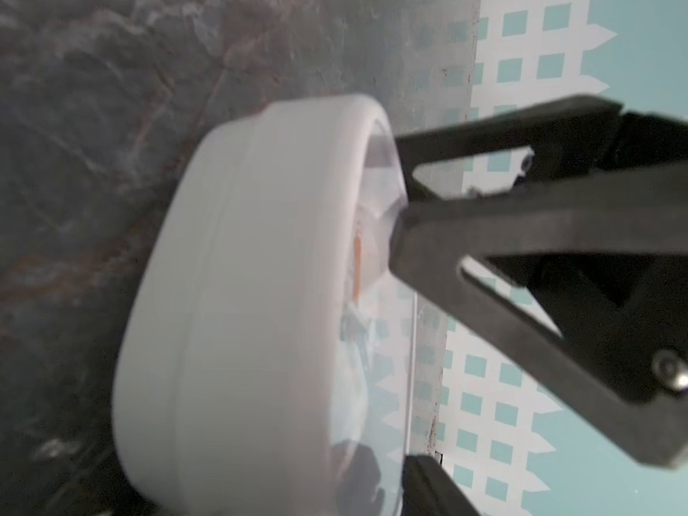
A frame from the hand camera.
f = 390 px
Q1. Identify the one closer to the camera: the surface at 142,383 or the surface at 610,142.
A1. The surface at 142,383.

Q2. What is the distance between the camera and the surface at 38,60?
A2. 5 cm.

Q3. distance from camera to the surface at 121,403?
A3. 7 cm.

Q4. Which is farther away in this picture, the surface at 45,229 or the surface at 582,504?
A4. The surface at 582,504.

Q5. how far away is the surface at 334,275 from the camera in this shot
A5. 7 cm.

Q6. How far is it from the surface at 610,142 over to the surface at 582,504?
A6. 67 cm.

